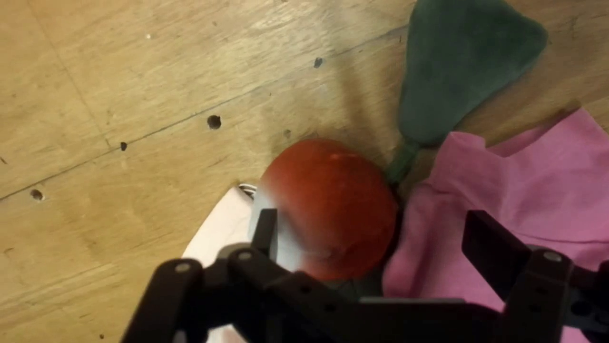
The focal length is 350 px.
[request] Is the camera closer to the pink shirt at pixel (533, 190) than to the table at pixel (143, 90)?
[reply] Yep
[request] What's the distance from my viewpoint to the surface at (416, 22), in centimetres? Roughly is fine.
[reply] About 18 centimetres
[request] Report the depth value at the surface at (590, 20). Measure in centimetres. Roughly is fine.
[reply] About 18 centimetres
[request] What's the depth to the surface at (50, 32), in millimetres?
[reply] About 226 millimetres
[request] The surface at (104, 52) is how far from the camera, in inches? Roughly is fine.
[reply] About 9 inches
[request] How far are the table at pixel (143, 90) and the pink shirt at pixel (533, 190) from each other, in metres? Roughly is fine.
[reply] About 0.24 metres
